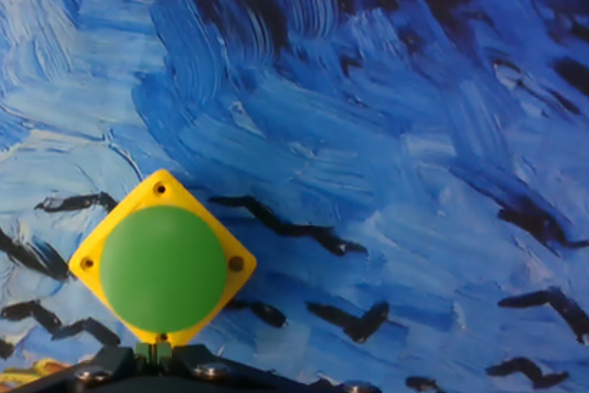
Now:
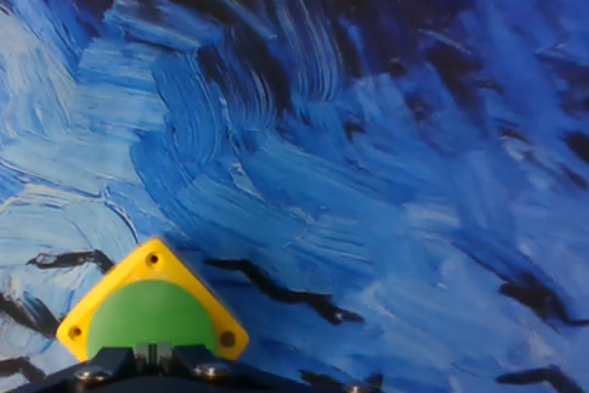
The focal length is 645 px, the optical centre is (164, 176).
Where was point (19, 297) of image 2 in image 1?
[28, 242]
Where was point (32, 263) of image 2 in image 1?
[39, 207]
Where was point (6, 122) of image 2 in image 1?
[9, 70]
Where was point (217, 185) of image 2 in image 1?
[218, 124]
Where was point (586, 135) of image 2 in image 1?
[575, 61]
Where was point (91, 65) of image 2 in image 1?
[90, 10]
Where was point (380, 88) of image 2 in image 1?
[373, 23]
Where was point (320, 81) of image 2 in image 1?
[315, 18]
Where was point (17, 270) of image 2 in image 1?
[25, 215]
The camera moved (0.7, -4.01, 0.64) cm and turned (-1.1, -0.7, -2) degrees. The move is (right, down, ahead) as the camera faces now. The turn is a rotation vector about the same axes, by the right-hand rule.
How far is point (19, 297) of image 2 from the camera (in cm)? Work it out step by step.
Match in image 1: (28, 242)
Lens distortion: small
With the camera's turn undone = (28, 242) rotated by (1.1, 0.7, 2) degrees = (34, 225)
Parallax in y = 225 - 297 = -72 px
Pixels from centre = 225 - 176 = 49 px
Depth = (focal length · move down - pixels from centre · move ahead) / parallax = (645 · (-4.01) - 49 · 0.64) / (-72) = (-2586.45 - 31.36) / (-72) = -2617.81 / (-72) = 36.4 cm
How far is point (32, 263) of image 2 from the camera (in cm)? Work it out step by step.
Match in image 1: (39, 207)
Lens distortion: small
With the camera's turn undone = (39, 207) rotated by (1.1, 0.7, 2) degrees = (46, 190)
Parallax in y = 190 - 263 = -73 px
Pixels from centre = 190 - 176 = 14 px
Depth = (focal length · move down - pixels from centre · move ahead) / parallax = (645 · (-4.01) - 14 · 0.64) / (-73) = (-2586.45 - 8.96) / (-73) = -2595.41 / (-73) = 35.6 cm
